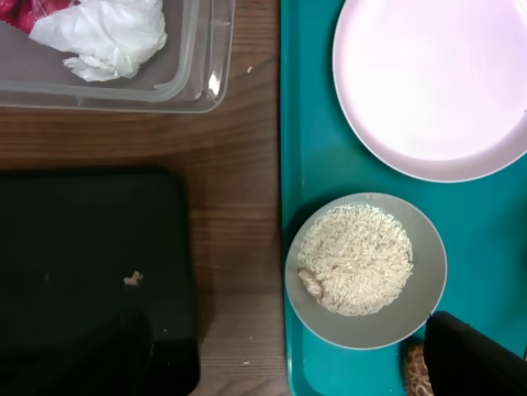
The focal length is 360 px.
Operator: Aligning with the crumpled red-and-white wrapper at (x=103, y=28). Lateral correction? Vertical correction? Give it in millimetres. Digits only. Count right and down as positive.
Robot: -123, -71
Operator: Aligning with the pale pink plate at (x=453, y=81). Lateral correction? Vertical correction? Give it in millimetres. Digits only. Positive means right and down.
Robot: 134, -31
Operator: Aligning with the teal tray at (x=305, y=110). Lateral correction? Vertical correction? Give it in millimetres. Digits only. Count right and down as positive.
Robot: 13, -9
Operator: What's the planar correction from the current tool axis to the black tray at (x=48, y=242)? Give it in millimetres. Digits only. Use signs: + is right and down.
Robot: -198, 88
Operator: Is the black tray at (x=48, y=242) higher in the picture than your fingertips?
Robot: yes
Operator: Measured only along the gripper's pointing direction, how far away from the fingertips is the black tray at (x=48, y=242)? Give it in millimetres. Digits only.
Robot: 175
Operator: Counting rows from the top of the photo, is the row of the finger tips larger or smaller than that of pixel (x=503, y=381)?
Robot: smaller
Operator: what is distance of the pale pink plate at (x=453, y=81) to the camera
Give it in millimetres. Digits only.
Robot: 289
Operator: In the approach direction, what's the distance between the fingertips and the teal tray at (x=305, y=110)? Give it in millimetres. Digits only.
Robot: 221
